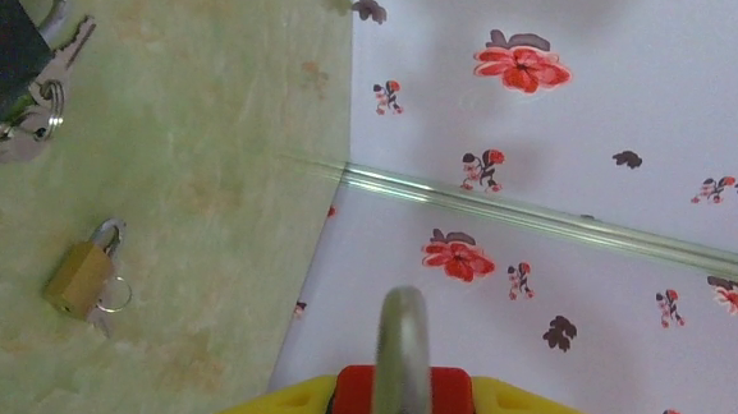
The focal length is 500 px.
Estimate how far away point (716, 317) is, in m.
0.80
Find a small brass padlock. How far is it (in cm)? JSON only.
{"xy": [73, 289], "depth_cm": 19.3}
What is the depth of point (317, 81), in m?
0.52
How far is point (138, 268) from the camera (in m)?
0.26
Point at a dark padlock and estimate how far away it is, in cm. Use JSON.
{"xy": [19, 53], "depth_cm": 14.0}
